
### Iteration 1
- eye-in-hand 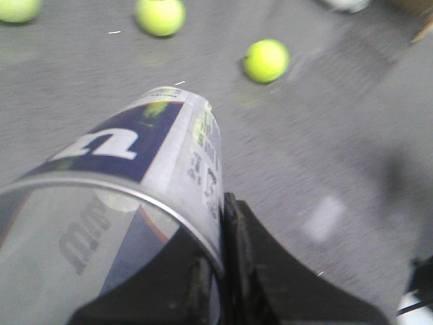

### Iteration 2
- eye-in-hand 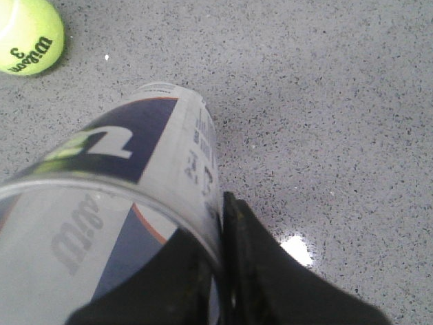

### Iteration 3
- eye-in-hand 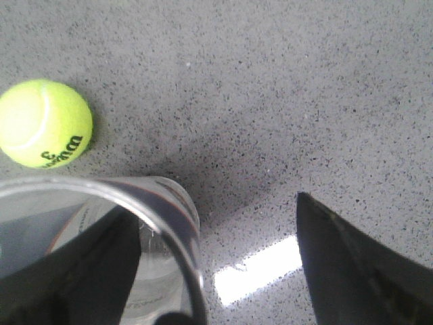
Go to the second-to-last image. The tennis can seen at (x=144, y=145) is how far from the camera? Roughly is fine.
~11 cm
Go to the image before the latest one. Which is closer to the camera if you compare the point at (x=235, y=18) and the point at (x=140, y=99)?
the point at (x=140, y=99)
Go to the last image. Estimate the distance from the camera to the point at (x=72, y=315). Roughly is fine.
~7 cm
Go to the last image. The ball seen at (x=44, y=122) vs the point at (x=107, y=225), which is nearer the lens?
the point at (x=107, y=225)
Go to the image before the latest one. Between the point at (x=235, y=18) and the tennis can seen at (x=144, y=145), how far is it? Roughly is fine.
~25 cm
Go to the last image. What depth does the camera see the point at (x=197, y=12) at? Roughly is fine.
~32 cm
